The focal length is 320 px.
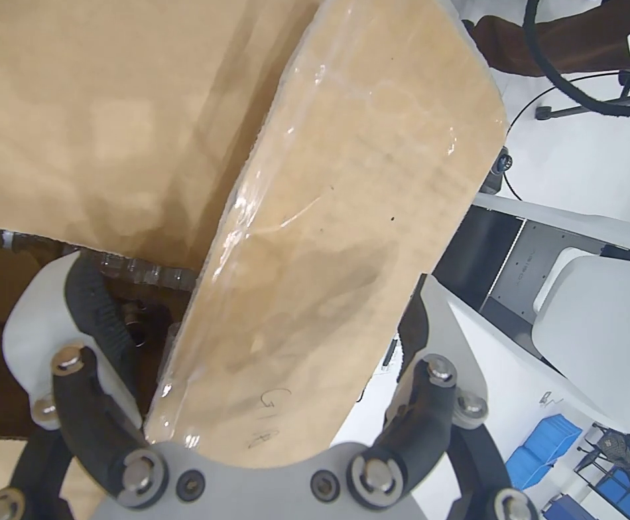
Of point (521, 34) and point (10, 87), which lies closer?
point (10, 87)

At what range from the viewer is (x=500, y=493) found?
0.071 metres

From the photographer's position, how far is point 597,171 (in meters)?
1.710

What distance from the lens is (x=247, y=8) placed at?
90 mm

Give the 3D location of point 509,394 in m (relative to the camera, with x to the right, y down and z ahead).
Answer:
(1.390, 0.965, 2.437)

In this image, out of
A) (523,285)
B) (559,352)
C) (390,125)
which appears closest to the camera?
(390,125)

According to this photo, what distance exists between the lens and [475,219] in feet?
2.440

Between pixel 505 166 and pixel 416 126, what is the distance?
31.79 inches

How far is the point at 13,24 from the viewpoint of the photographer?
2.52 inches

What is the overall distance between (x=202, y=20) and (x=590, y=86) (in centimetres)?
194.7

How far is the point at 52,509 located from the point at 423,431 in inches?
3.31

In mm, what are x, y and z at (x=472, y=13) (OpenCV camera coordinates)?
(494, -768, 1025)

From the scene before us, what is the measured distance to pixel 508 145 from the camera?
1.339 meters

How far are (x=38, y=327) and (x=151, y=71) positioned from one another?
0.078 m

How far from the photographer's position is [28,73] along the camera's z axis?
7.0cm

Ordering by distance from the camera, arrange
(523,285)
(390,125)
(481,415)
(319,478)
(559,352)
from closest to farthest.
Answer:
1. (319,478)
2. (481,415)
3. (390,125)
4. (559,352)
5. (523,285)

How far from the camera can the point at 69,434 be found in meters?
0.058

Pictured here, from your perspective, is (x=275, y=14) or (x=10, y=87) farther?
(x=275, y=14)

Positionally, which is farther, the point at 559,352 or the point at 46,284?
the point at 559,352

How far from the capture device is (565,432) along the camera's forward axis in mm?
2911

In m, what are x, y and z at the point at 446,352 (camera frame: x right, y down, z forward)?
(0.037, 0.026, 0.094)

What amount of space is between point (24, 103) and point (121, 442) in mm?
92

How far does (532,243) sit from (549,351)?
32.4 cm
